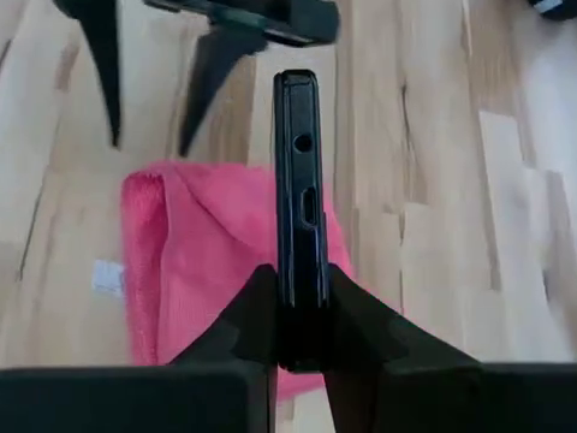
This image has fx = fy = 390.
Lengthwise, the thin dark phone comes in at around 69 mm.
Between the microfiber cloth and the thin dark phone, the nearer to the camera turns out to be the thin dark phone.
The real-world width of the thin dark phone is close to 10 mm.
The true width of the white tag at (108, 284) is 18 mm.
